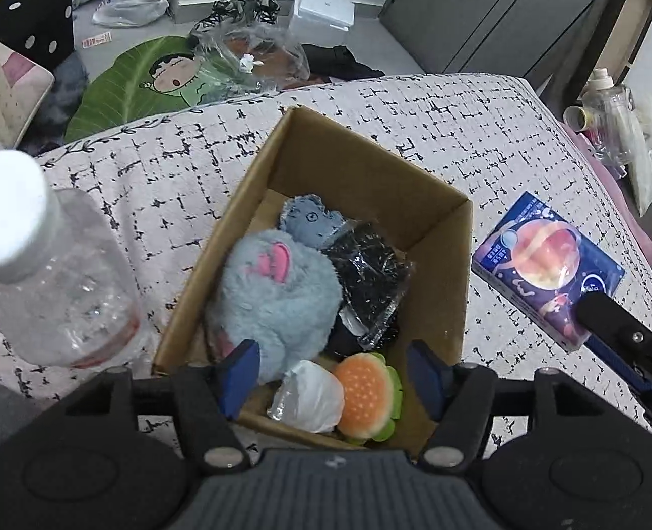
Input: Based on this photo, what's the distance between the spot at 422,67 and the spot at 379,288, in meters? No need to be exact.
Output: 1.42 m
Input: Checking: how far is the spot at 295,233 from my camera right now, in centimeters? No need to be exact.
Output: 28 cm
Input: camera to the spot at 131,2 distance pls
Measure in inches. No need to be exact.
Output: 33 in
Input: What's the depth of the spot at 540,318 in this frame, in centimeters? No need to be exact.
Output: 15 cm
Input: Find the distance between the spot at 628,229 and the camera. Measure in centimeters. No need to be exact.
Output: 52 cm
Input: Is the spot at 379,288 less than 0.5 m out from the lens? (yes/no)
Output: yes
